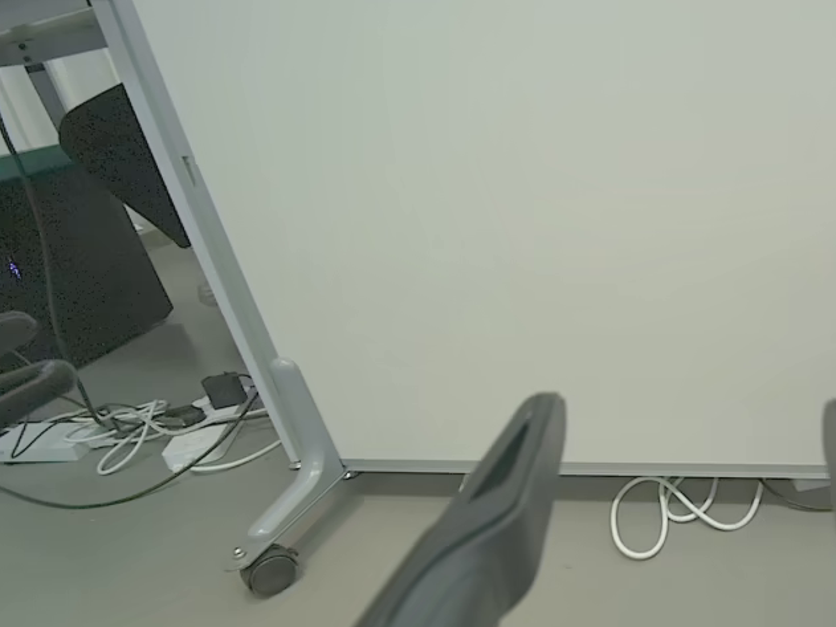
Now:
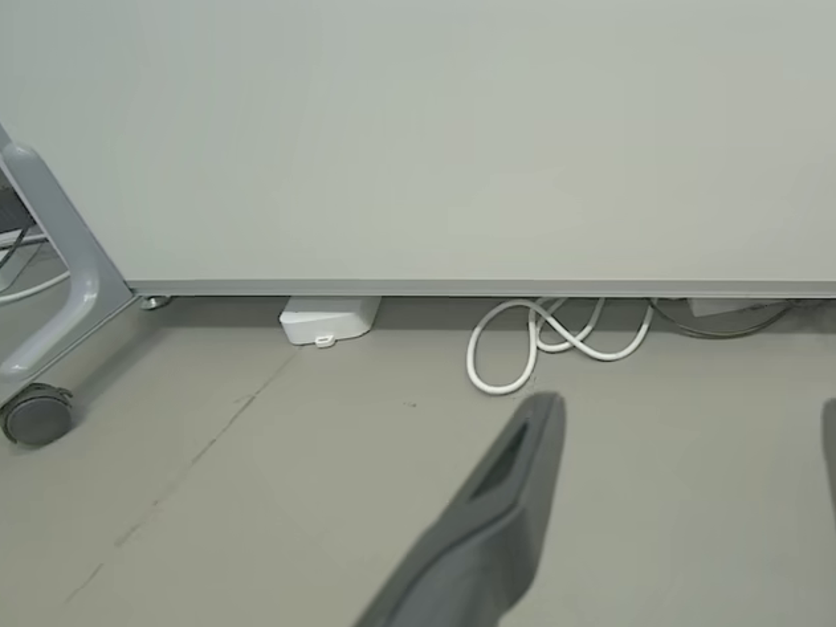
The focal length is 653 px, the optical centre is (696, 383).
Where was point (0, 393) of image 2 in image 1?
[249, 552]
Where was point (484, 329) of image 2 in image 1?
[622, 500]
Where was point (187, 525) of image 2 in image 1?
out of view
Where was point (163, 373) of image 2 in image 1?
[363, 535]
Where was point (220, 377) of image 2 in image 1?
[409, 539]
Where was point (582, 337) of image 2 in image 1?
[704, 509]
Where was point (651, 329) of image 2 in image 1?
[762, 502]
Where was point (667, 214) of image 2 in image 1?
[779, 414]
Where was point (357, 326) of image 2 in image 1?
hidden
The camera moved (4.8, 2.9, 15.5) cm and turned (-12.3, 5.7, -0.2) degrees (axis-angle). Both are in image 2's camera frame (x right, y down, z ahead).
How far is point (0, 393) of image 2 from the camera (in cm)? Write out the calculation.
Match in image 1: (249, 552)
Lens distortion: too large to triangulate
Estimated depth ≈ 61.3 cm
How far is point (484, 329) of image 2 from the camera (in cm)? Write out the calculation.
Match in image 1: (622, 500)
Lens distortion: small
Corrected for the turn = (622, 500) rotated by (12.3, -5.7, 0.2) degrees = (556, 359)
Disparity in x = 556 - 484 = 72 px
Pixels from centre = 556 - 696 = -140 px
Depth = (focal length * move right - pixels from centre * move ahead) / disparity = (653 * 4.8 - (-140) * 15.5) / 72 = (3134.4 - (-2170)) / 72 = 5304.4 / 72 = 73.7 cm
